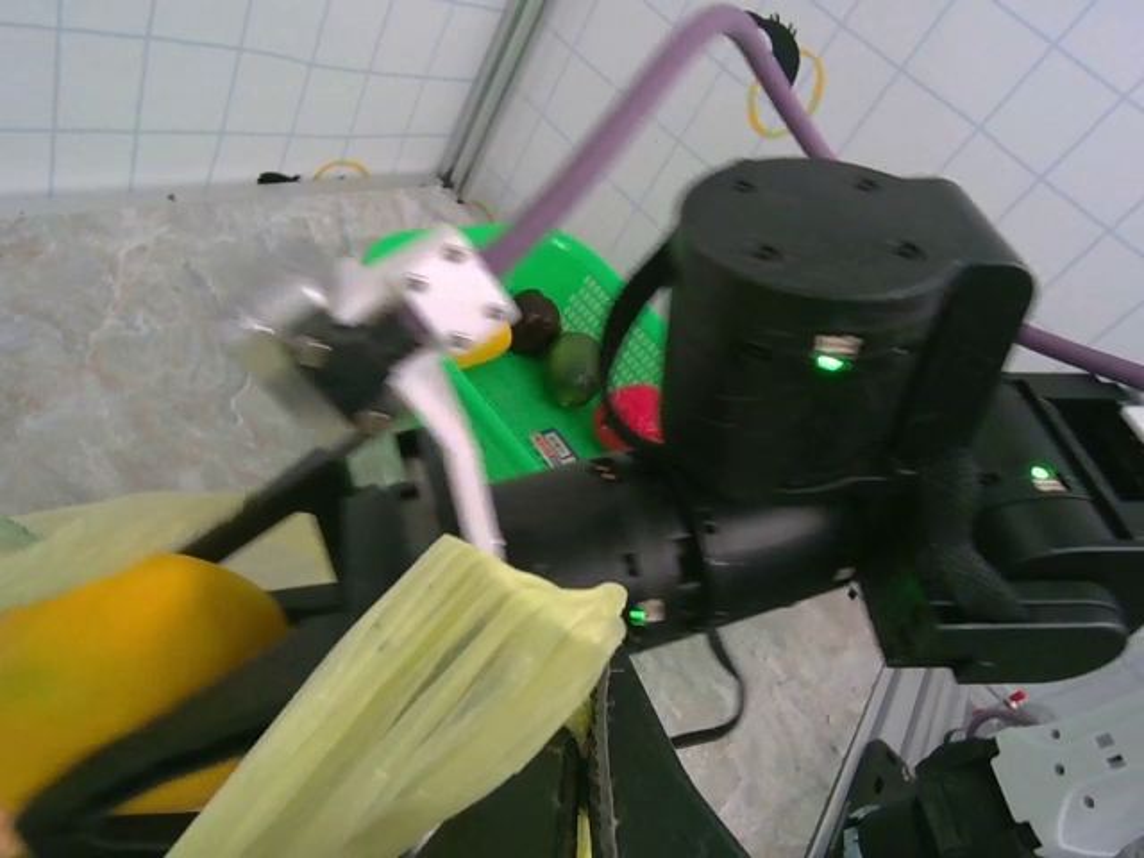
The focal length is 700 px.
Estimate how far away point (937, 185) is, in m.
0.151
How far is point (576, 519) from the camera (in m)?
0.174
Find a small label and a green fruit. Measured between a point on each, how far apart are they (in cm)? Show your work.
Small label: at (549, 442), depth: about 61.7 cm
Green fruit: at (574, 356), depth: about 63.1 cm
Difference across the image: about 8.0 cm
Depth difference = 63.1 - 61.7 = 1.4 cm
Straight-line distance = sqrt(difference across the image^2 + depth difference^2) = sqrt(8.0^2 + 1.4^2) = 8.1 cm
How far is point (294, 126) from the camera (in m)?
0.678
